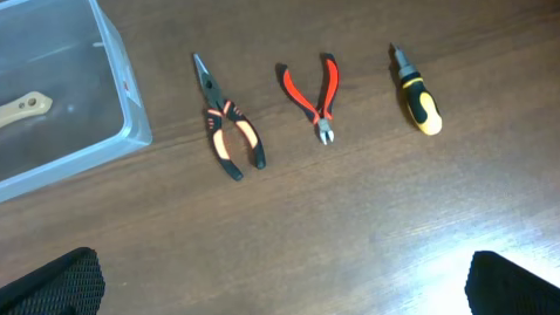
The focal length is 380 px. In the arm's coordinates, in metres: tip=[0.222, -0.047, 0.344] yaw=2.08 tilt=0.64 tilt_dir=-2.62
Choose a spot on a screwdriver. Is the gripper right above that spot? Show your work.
Screwdriver: pixel (421, 102)
Spot straight below the gripper: (287, 224)
Error right in the picture ≈ 0.156 m
Error up in the picture ≈ 0.141 m
Picture right, in the arm's axes = (cos(yaw), sin(yaw)) = (cos(2.08), sin(2.08)) = (-0.487, 0.873)
Picture up, in the arm's axes = (-sin(yaw), cos(yaw)) = (-0.873, -0.487)
Move = error right × picture right + error up × picture up = 0.156 × (-0.487, 0.873) + 0.141 × (-0.873, -0.487) = (-0.199, 0.068) m
New position = tip + move = (0.222, -0.047) + (-0.199, 0.068) = (0.023, 0.021) m
Distance to move = √((-0.199)² + 0.068²) = 0.210 m
Lined up (within 0.02 m)? 0.210 ≥ 0.02, so no
